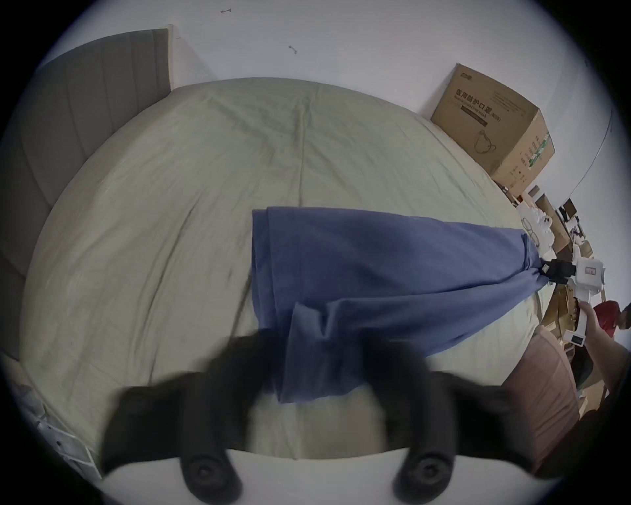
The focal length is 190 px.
**Measure how much further back the spot at (428, 154) is relative to the spot at (244, 270). No need to be exact.**
9 in

**So how far away from us is the spot at (382, 95) in this picture? No need to be exact.**
30 in

**What's the distance to the spot at (345, 172) from the camera position? No need to be exact.**
9 in

**What is the Euclidean distance between the spot at (347, 280) and the spot at (244, 270)? No need to be exact.**
3 in

**What is the distance between the camera and the spot at (179, 275)? No need to be exact.**
5 in

